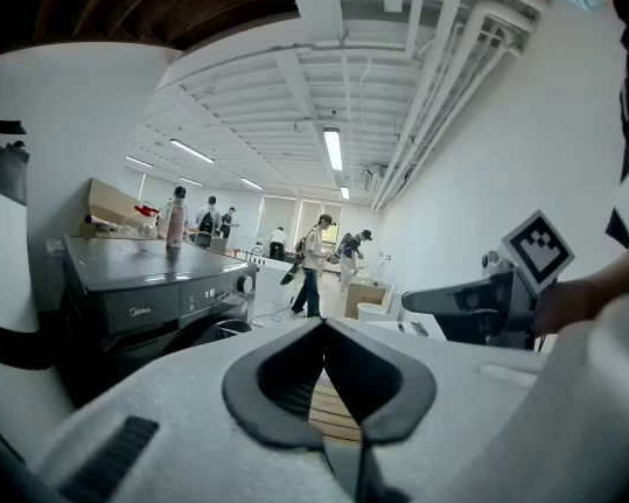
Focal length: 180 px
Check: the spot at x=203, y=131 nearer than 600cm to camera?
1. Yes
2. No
1. Yes
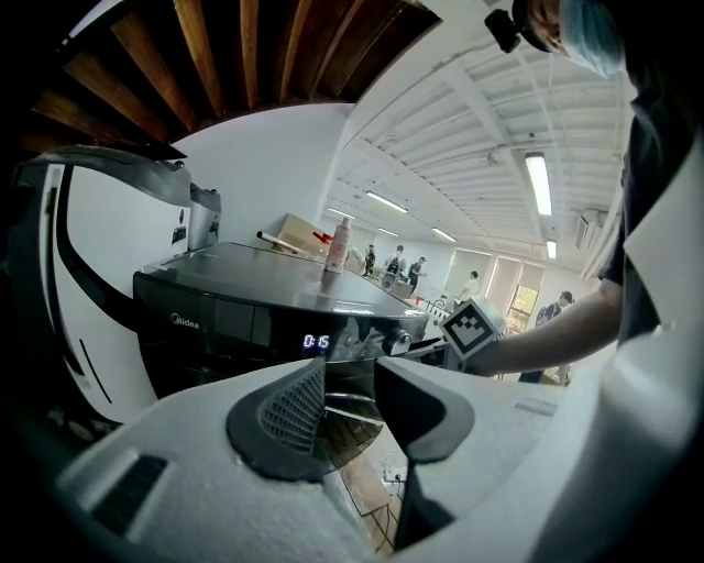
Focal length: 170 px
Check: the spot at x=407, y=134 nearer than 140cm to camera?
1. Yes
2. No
2. No
